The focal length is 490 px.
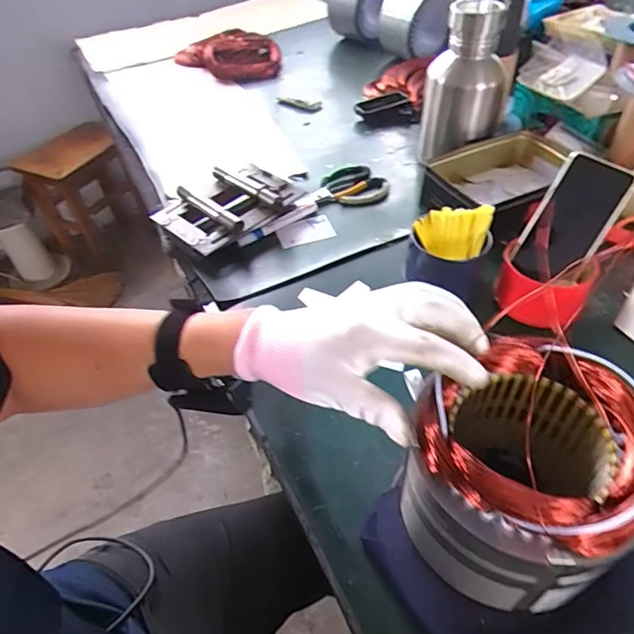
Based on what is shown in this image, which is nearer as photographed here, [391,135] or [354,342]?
[354,342]

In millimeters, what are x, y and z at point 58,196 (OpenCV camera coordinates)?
(-956, -445, 1801)

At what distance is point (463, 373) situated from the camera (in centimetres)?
31.4

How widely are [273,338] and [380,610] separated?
24.6 centimetres

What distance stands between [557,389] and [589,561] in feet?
0.396

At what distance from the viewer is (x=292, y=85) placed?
118.4 centimetres

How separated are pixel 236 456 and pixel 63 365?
0.987 meters

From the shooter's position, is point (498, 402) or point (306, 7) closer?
point (498, 402)

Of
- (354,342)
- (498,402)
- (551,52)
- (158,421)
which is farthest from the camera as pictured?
(158,421)

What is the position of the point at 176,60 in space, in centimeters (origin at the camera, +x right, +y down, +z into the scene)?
(-37.0, -67.5, 128.2)

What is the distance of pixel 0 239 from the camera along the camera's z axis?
191.1cm

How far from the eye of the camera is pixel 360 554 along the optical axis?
0.424 meters

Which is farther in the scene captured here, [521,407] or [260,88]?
[260,88]

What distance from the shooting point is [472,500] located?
0.303 meters

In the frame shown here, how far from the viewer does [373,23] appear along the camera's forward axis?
4.218 feet

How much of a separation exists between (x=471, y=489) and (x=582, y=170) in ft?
1.507

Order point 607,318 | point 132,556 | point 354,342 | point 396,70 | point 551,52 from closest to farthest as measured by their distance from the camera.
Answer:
point 354,342, point 132,556, point 607,318, point 551,52, point 396,70

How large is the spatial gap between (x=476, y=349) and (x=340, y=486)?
0.709ft

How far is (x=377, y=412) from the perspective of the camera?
327 millimetres

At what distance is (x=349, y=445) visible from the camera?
19.37 inches

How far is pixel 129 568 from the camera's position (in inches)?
21.35

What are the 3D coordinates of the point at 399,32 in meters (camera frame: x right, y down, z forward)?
(0.205, -0.705, 1.210)

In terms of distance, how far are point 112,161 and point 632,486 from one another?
1780 mm
